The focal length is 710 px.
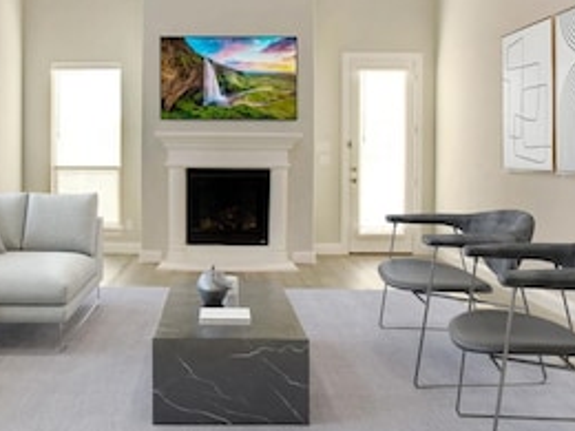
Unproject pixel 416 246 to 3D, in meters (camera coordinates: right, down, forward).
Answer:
(1.42, 0.33, 8.30)

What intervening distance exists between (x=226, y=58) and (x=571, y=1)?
3.29 metres

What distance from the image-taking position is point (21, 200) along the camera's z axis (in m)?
4.89

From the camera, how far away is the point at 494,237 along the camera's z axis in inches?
161

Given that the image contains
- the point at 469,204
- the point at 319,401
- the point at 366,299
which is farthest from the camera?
the point at 469,204

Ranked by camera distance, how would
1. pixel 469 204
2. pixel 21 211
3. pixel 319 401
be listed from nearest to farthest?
pixel 319 401 < pixel 21 211 < pixel 469 204

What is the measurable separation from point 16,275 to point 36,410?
106 centimetres

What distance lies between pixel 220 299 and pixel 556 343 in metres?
1.54

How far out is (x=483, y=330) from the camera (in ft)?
9.27

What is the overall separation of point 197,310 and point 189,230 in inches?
149

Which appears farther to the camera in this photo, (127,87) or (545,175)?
(127,87)

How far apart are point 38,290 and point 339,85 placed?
5091mm

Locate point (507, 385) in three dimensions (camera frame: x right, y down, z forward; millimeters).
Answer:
(1058, 828, 3729)

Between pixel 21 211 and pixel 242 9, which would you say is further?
pixel 242 9

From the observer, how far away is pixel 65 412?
3.04 m

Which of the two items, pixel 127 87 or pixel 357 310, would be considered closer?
pixel 357 310

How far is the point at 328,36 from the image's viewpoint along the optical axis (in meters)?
8.11

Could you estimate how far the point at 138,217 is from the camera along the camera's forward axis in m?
8.01

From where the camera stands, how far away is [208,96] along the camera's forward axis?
7.11m

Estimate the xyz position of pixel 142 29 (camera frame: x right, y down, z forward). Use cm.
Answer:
(-158, -201, 739)

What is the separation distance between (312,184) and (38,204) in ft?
11.1

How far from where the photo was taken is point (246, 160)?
23.3 ft

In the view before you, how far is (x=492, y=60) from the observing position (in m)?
6.47
